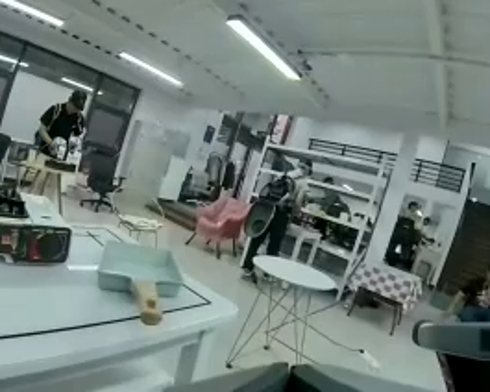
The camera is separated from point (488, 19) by 5.0 ft.
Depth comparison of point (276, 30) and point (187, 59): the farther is point (187, 59).
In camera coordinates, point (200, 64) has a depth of 15.1 ft.
